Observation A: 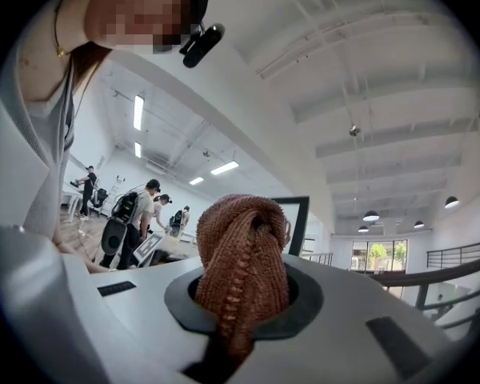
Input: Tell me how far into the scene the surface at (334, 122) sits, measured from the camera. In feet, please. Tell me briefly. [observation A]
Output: Roughly 7.0 feet from the viewpoint.
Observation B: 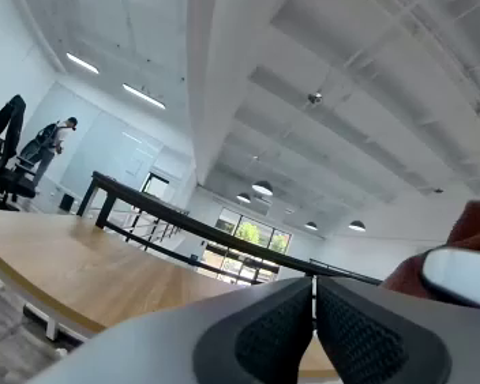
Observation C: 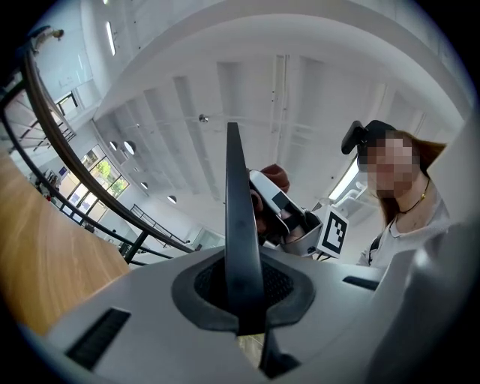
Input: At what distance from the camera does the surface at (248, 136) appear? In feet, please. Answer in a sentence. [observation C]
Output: I'd say 8.9 feet.
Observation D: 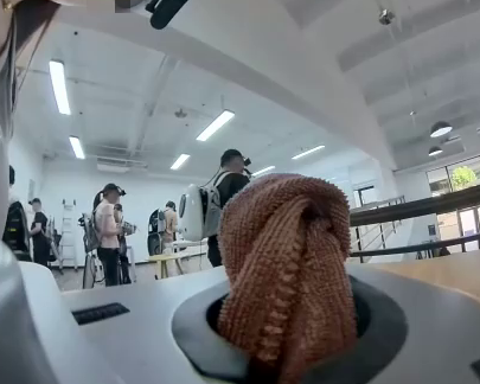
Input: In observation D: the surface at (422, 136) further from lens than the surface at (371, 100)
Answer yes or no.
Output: yes
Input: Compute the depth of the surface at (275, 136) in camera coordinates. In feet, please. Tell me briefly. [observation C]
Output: About 7.8 feet from the camera.
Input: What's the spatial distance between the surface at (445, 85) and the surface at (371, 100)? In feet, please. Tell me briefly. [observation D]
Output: About 7.0 feet.
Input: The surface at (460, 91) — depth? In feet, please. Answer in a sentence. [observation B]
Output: The camera is 4.8 feet from the surface at (460, 91).
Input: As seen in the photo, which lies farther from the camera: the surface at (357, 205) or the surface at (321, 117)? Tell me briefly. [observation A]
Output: The surface at (357, 205), I'd say.
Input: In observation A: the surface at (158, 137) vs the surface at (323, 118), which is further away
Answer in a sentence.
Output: The surface at (158, 137) sits farther back.
